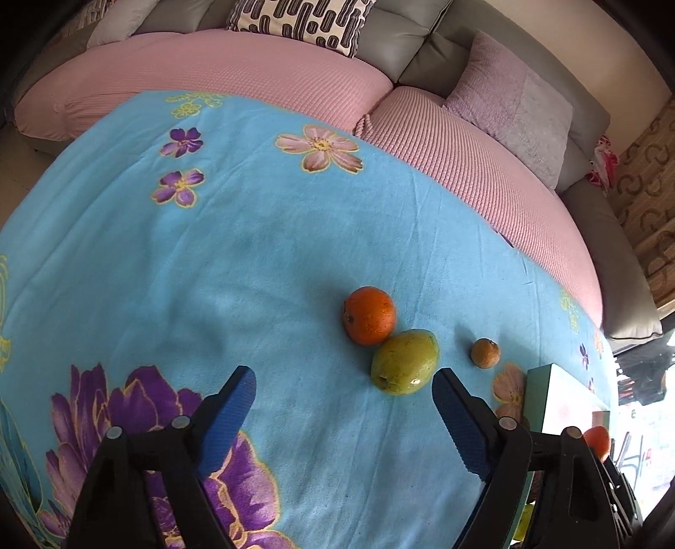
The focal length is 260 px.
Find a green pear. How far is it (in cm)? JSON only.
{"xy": [406, 361], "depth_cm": 13.8}
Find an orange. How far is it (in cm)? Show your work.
Position in the image: (369, 311)
Opposite edges: (369, 286), (369, 345)
Span in pixels = 345 - 286 = 59 px
True span ~ 3.5 cm
Depth = focal length * true span / span in pixels = 260 * 3.5 / 59 = 15.4 cm
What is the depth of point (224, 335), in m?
0.134
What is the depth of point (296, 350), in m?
0.147
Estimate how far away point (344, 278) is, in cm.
17.7
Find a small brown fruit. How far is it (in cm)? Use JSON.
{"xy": [486, 353], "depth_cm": 17.7}
